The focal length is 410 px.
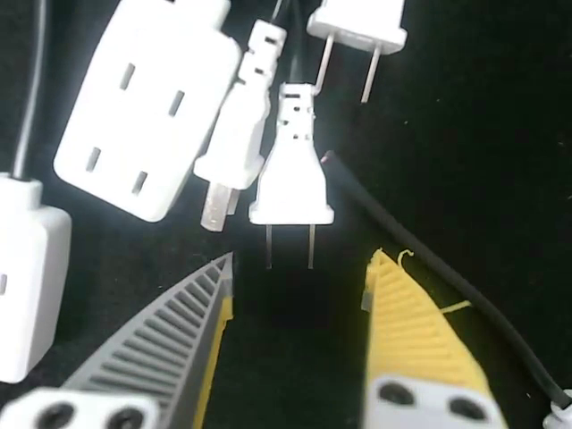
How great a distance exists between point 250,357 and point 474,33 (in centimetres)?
12.2

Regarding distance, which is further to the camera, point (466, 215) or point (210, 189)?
point (466, 215)

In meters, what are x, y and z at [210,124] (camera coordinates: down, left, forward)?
(-0.020, 0.016, 0.098)

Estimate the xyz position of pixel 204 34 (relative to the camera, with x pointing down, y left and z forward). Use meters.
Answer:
(-0.039, 0.016, 0.092)

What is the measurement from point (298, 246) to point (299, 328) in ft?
0.099

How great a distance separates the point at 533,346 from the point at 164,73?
0.153 m

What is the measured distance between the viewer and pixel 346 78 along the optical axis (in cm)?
11.5

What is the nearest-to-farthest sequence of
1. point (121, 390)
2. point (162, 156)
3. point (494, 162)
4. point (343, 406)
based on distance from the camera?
1. point (121, 390)
2. point (162, 156)
3. point (494, 162)
4. point (343, 406)

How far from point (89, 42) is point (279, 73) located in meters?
0.051

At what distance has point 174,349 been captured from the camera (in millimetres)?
89

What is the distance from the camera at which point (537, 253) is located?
0.136 meters

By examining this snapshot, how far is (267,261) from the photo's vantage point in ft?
0.428

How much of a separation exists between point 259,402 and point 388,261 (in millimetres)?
71

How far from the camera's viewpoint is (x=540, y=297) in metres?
0.141

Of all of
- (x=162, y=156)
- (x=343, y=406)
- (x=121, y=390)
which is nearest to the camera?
(x=121, y=390)

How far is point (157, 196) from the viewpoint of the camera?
102 millimetres

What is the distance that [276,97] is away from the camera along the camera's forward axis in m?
0.111

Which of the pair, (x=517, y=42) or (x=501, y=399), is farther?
(x=501, y=399)

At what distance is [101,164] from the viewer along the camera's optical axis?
9.9cm

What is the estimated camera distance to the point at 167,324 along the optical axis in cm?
9.5

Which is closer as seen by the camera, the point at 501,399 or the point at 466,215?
the point at 466,215

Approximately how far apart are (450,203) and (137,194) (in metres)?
0.094

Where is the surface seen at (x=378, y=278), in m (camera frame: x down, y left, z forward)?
(0.020, -0.029, 0.116)
